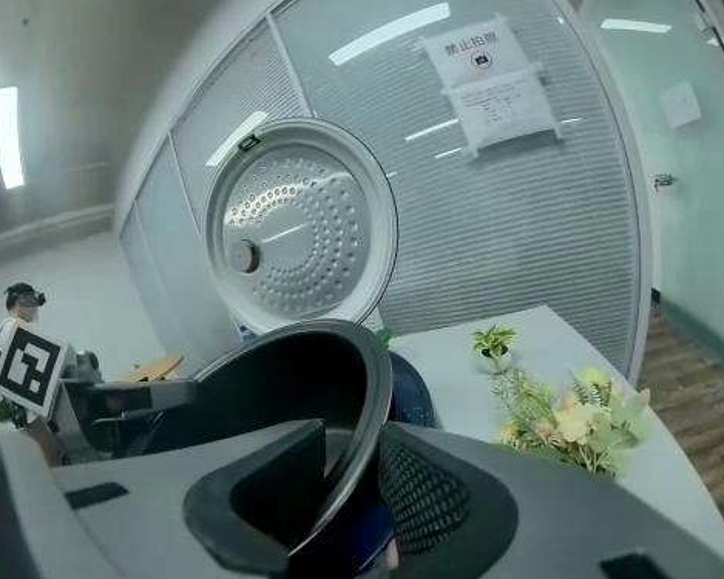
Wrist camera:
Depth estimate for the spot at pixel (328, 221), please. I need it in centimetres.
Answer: 25 cm.
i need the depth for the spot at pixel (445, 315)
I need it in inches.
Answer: 37 in.
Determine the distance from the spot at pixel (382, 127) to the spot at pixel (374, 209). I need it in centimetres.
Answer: 78 cm.
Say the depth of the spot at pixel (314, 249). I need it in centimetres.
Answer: 26 cm.
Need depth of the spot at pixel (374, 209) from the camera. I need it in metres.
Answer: 0.23 m.
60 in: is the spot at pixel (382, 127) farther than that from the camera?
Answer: No.
